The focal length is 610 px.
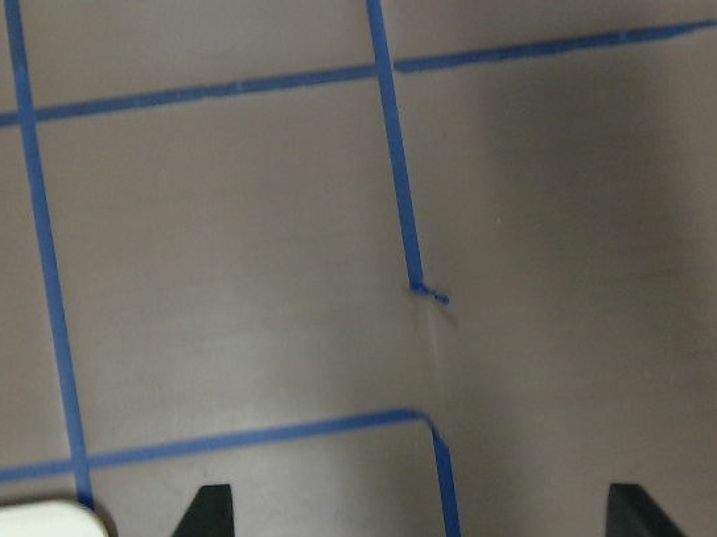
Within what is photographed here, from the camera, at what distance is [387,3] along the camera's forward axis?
418 millimetres

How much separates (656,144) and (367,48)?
0.209 m

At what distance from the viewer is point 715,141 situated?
41.7cm

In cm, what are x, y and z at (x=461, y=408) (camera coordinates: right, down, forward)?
(7.0, 9.5, 41.3)

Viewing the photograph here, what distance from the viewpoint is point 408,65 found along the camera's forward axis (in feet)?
1.366

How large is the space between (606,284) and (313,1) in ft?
0.908

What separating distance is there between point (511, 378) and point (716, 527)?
7.03 inches

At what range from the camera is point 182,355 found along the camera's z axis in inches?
16.26

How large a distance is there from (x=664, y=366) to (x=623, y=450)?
0.065m

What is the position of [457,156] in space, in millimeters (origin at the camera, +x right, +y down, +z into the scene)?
(67, -76, 415)

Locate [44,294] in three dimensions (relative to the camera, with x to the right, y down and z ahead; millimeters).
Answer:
(-208, 18, 413)

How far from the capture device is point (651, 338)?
41.5 cm

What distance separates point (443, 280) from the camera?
41.4cm

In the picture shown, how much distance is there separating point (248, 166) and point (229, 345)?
0.120 metres

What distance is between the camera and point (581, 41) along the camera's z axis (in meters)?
0.418

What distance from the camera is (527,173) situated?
0.415 m

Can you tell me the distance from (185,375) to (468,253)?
20.7cm

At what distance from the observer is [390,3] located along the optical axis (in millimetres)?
418
